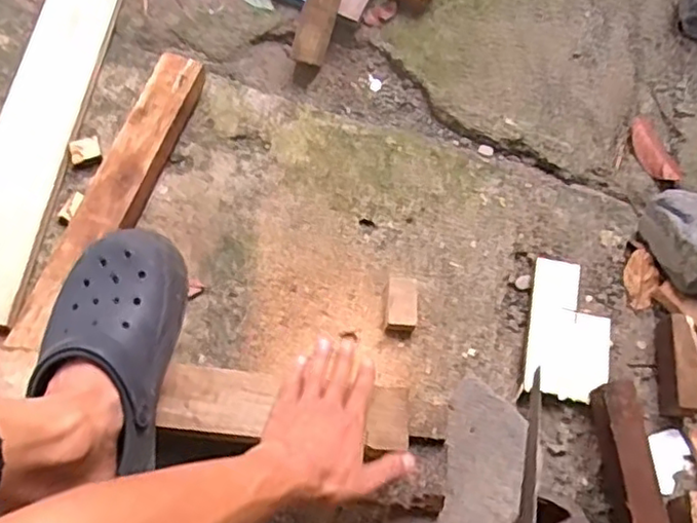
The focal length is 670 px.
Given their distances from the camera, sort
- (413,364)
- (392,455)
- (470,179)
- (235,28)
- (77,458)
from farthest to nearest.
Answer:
(235,28) > (470,179) > (413,364) > (392,455) > (77,458)

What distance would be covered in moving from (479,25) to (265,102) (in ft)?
1.21

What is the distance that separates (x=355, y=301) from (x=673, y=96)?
1.956 feet

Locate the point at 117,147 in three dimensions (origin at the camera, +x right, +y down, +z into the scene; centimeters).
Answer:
(-29.7, -14.7, 86.0)

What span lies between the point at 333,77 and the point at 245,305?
406mm

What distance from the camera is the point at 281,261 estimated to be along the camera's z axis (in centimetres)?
86.1

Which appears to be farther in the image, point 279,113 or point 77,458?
point 279,113

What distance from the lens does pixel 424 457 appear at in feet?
2.19

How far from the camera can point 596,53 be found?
41.11 inches

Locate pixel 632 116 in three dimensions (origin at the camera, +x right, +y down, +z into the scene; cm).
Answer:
(42.4, -21.6, 99.8)

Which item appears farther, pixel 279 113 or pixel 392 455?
pixel 279 113

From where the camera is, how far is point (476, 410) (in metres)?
0.73

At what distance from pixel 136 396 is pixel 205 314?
0.26 metres

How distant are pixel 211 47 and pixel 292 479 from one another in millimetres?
732

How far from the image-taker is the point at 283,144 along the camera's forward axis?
0.94 metres

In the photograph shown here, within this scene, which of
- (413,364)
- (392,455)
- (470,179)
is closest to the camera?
(392,455)

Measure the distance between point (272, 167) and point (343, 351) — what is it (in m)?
0.36

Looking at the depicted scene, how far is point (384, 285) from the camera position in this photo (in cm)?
85.3

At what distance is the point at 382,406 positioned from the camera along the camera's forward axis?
0.63 metres

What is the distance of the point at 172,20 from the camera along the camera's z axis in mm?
1016

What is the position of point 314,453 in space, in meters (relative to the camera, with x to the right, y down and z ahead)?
(-0.027, 0.151, 0.525)

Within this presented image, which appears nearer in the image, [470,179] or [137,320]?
[137,320]

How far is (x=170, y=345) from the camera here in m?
0.62
